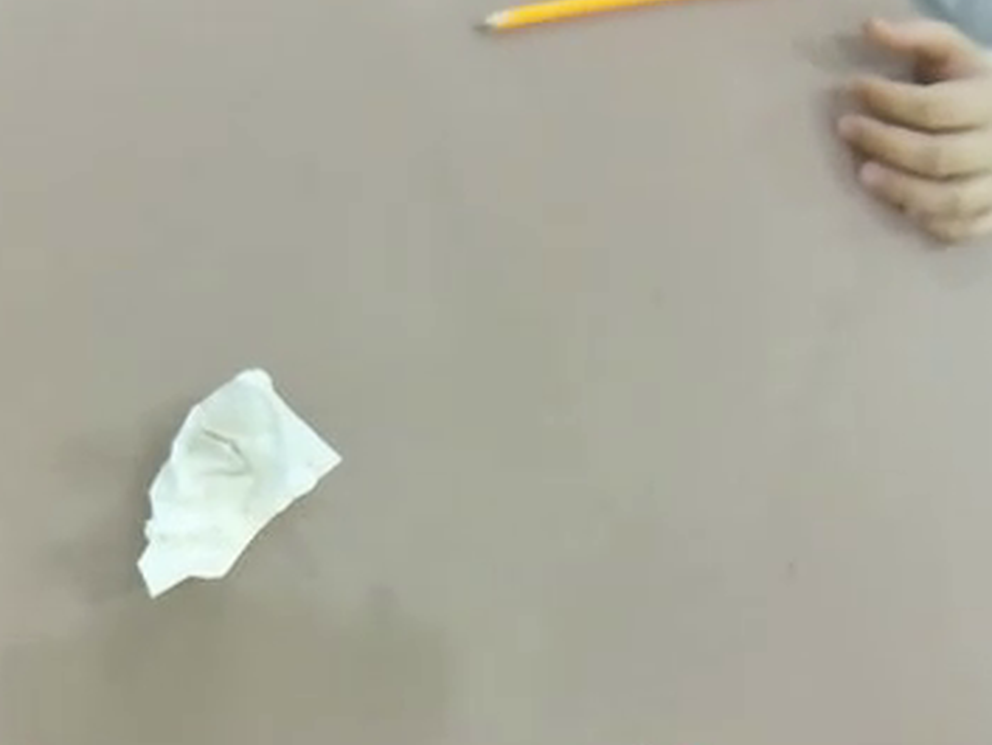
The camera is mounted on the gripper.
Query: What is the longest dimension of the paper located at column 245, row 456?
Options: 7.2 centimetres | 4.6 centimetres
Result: 7.2 centimetres
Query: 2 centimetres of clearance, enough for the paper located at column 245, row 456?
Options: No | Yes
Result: No
